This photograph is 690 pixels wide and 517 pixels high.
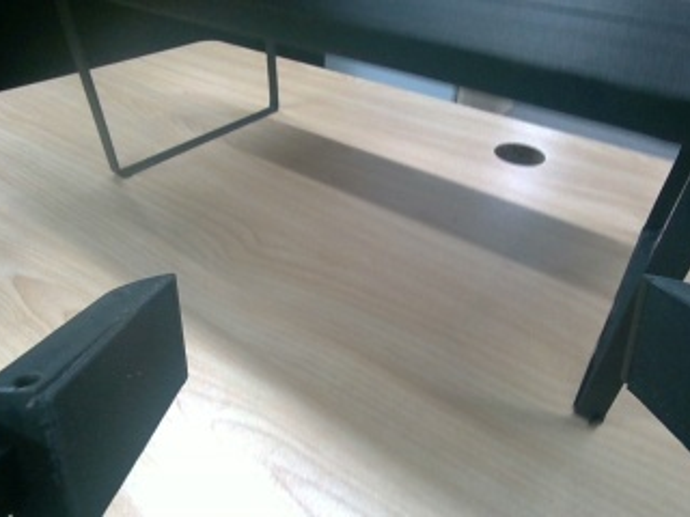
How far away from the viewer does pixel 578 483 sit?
0.652 ft

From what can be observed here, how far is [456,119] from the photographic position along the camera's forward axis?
512mm

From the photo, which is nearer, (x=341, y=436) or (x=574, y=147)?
(x=341, y=436)

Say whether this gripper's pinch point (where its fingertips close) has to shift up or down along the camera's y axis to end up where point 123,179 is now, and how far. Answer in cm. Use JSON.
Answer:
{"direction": "up", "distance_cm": 7.3}

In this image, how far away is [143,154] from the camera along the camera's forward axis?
438 millimetres

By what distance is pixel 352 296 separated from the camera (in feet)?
0.945

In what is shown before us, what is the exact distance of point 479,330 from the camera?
26.8 centimetres

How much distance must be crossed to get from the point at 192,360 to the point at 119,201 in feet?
0.607

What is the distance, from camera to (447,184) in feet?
1.312

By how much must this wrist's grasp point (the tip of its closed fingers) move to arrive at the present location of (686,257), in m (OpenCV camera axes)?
(0.116, -0.007, 0.059)

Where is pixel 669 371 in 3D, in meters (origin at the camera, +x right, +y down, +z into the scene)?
(0.058, 0.020, 0.080)

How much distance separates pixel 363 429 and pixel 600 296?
0.179 meters

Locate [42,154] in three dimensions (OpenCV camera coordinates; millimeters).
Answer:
(-278, -96, 438)

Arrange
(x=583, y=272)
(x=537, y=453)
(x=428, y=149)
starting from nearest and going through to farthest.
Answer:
(x=537, y=453) → (x=583, y=272) → (x=428, y=149)

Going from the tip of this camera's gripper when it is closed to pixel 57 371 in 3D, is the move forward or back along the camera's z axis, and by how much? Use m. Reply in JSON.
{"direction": "back", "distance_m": 0.051}

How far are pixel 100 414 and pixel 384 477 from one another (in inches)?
6.30

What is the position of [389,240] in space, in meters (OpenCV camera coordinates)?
(0.032, -0.013, 0.334)

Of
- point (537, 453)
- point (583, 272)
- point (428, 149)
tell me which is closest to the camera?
point (537, 453)

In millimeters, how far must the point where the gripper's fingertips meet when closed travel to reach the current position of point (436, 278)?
196

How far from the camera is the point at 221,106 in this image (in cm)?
53.3

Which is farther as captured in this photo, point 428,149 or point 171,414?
point 428,149

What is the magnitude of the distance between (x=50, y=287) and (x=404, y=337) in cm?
21.8

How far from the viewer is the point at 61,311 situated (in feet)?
0.911

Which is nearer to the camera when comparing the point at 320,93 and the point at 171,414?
the point at 171,414

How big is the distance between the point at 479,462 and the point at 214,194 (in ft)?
0.917

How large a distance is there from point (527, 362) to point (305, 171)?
0.250 metres

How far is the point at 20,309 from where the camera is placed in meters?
0.279
